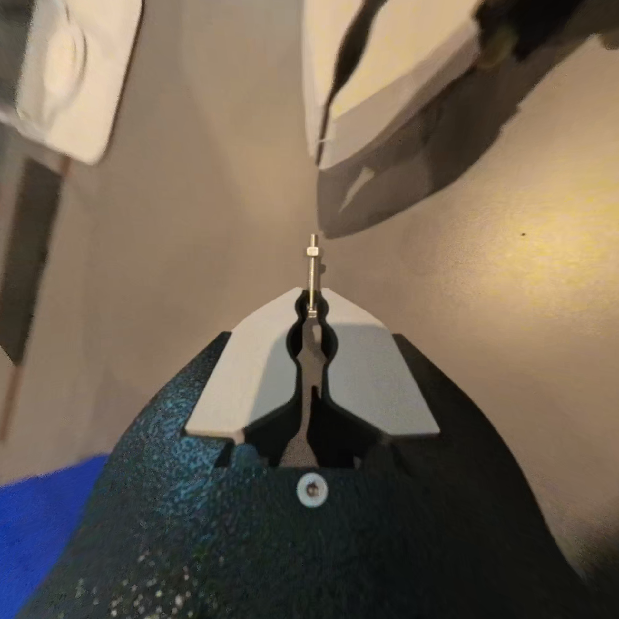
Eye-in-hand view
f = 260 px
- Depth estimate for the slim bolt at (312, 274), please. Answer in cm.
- Estimated at 15.5 cm.
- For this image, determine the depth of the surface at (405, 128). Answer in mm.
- 145 mm from the camera.
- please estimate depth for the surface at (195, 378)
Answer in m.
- Somewhere near 0.077 m.
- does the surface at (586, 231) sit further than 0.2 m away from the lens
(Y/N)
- N
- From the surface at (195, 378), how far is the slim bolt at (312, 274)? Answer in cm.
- approx 9.5 cm
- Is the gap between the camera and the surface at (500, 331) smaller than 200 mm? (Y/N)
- Y
